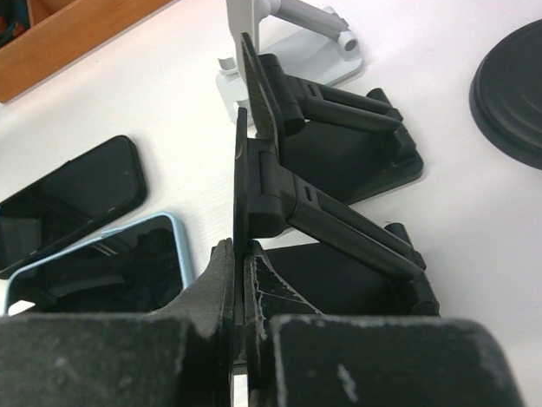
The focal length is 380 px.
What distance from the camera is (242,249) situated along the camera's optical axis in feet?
0.40

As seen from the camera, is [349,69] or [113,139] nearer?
[349,69]

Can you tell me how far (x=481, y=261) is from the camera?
215mm

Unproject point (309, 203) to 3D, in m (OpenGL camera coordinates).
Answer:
(0.014, 0.000, -0.139)

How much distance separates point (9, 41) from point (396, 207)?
1.347 ft

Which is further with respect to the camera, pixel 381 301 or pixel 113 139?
pixel 113 139

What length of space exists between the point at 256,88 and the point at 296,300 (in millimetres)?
122

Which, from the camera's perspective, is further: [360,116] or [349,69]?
[349,69]

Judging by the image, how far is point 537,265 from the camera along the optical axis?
0.21m

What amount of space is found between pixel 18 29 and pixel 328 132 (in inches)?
13.60

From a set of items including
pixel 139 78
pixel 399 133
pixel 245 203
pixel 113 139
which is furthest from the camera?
pixel 139 78

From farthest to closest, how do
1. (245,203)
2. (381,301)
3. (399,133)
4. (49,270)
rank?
(49,270), (399,133), (381,301), (245,203)

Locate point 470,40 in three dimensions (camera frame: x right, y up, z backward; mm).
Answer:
(144, 118, -280)

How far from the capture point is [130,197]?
284 mm

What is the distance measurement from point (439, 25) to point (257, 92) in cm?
19.3

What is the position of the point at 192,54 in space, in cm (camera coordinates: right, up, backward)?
(-7.5, 14.2, -35.2)

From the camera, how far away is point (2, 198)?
1.108 feet

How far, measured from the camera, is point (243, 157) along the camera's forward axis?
0.13 m

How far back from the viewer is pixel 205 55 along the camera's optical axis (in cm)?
34.7

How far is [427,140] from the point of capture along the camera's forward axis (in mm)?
255

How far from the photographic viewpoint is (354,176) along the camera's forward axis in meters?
0.25

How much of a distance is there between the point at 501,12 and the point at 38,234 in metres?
0.39

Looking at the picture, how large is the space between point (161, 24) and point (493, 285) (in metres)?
0.37
